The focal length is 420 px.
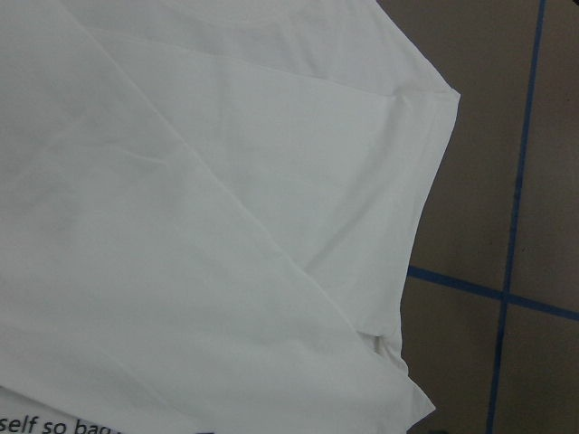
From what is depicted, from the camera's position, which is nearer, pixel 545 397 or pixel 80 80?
pixel 80 80

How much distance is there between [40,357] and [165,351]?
7.1cm

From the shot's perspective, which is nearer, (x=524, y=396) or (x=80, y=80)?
(x=80, y=80)

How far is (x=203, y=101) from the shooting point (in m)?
0.299

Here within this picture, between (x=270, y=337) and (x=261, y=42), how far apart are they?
0.221 metres

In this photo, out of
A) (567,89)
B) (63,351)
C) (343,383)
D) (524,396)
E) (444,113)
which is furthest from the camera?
(567,89)

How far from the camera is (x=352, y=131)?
0.355m

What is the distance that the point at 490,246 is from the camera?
1.456 ft

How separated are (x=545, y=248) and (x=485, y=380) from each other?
0.174 metres

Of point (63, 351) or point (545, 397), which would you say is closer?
point (63, 351)

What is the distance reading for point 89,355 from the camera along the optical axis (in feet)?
0.840

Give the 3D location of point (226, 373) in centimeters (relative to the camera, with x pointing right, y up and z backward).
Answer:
(-4.4, -10.9, -29.6)

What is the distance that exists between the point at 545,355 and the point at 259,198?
39.4 cm

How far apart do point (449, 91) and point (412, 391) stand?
29.1cm

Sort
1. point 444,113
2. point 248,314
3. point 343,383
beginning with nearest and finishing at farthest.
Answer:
point 248,314
point 343,383
point 444,113

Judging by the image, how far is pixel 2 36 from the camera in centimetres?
24.3

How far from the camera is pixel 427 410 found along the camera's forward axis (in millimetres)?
368

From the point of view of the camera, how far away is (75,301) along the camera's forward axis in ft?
0.834

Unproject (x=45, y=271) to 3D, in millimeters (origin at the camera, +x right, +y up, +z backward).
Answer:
(-144, -31, -248)

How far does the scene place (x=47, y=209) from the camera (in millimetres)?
251

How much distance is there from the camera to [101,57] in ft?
0.881

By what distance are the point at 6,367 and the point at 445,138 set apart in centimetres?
39.8

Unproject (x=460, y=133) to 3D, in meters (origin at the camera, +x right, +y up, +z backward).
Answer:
(0.175, 0.088, -0.432)
